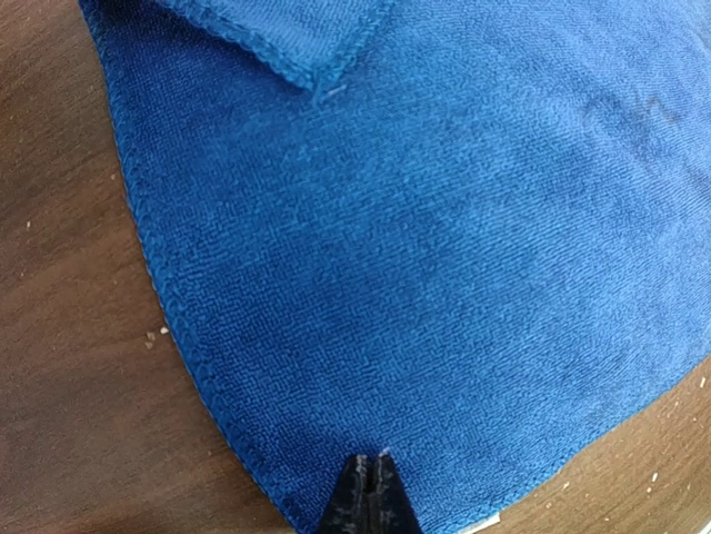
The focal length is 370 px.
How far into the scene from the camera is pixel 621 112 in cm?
9.8

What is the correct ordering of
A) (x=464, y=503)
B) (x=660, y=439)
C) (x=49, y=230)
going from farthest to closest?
(x=660, y=439) → (x=464, y=503) → (x=49, y=230)

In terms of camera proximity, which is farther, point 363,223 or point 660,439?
point 660,439

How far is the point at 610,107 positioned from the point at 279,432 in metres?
0.142

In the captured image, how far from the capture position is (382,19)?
0.082 metres

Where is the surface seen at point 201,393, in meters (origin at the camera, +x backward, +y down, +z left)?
(-0.085, 0.029, 0.041)

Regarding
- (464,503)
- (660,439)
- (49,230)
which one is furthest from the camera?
(660,439)

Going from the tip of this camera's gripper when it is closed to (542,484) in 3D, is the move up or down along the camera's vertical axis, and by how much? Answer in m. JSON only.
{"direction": "down", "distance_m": 0.019}

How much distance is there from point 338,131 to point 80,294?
79 mm

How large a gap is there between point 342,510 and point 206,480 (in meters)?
0.047

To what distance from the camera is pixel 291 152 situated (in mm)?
83

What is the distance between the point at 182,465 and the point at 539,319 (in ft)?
0.359

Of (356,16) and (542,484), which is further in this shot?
(542,484)

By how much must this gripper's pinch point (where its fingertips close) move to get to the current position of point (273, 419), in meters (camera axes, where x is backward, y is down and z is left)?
(0.005, -0.017, 0.024)

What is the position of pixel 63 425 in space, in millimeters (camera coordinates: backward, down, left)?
(-80, 43, 89)

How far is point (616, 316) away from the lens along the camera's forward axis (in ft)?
0.344

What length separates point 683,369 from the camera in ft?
0.373

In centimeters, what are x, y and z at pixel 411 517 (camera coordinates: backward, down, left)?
(-6.4, 4.8, -0.9)

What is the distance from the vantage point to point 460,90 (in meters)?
0.089

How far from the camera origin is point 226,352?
0.279 feet

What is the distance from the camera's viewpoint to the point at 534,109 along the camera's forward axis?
0.305 ft

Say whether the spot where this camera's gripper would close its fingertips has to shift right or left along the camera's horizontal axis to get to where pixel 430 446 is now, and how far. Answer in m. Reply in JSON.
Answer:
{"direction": "right", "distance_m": 0.017}

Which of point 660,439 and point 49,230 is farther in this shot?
point 660,439

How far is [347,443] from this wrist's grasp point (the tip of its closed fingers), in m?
0.011

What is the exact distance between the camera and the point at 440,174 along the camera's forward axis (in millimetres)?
90

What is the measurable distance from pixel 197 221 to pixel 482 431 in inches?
3.73

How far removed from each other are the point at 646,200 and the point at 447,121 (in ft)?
0.259
